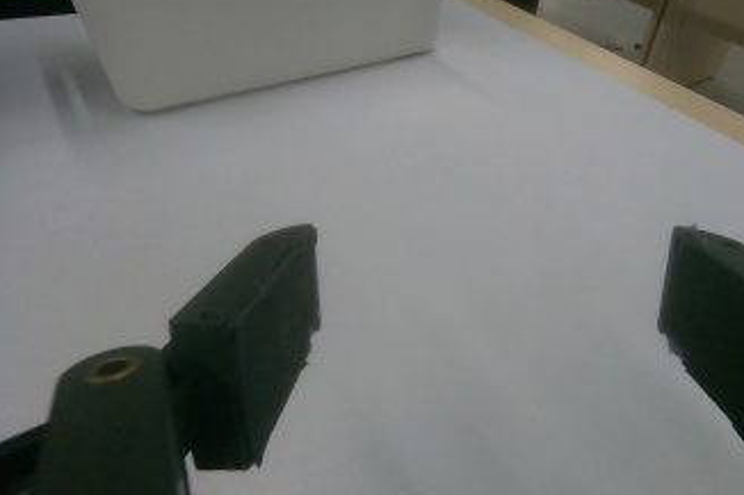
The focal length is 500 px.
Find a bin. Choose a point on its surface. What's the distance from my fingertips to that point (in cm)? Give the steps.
Where the fingertips would meet: at (483, 259), depth ≈ 11.2 cm
Bin: at (245, 17), depth ≈ 33.6 cm
Forward = object depth - fingertip depth = 33.6 - 11.2 = 22.4 cm
Right of the fingertips ≈ -14.4 cm
Down from the fingertips ≈ -14.9 cm
Total distance = sqrt(forward^2 + right^2 + down^2) = sqrt(22.4^2 + (-14.4)^2 + (-14.9)^2) = 30.5 cm
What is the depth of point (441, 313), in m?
0.24
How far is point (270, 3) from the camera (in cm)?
34.1
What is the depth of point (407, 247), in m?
0.27
